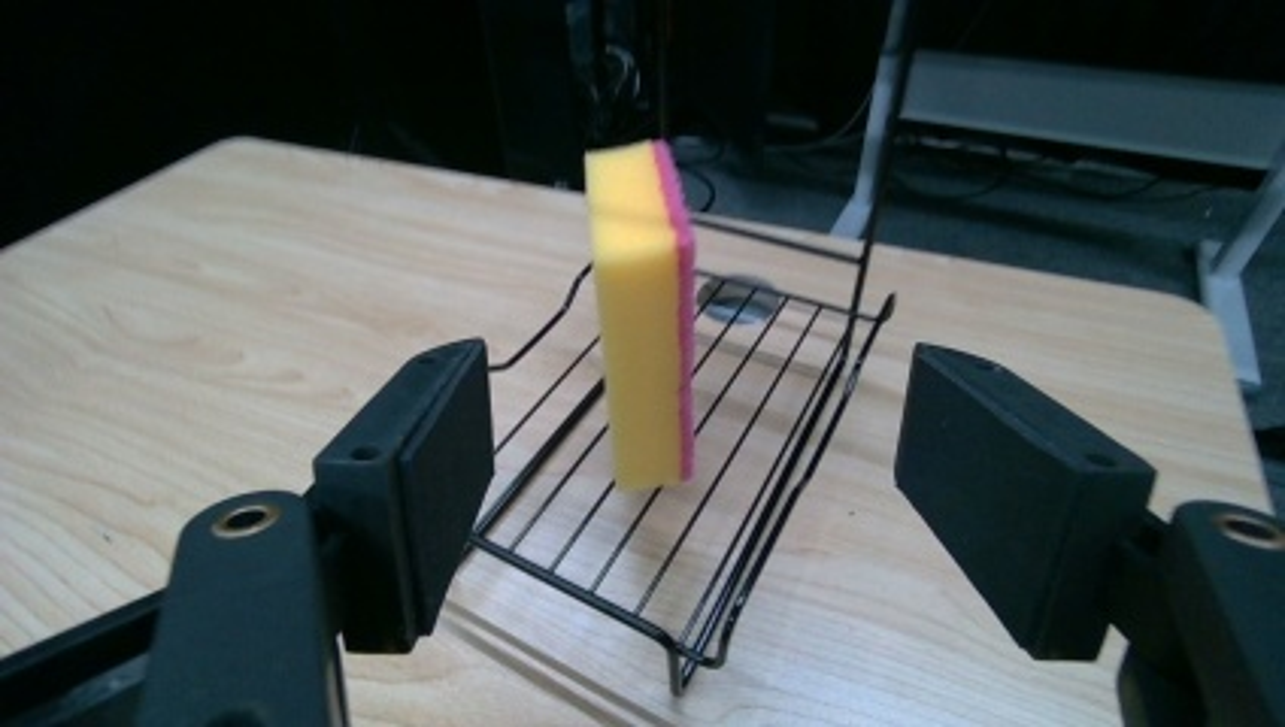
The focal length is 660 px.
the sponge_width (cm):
2.8
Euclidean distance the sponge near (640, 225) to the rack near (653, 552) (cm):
14.4
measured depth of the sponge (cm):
19.4
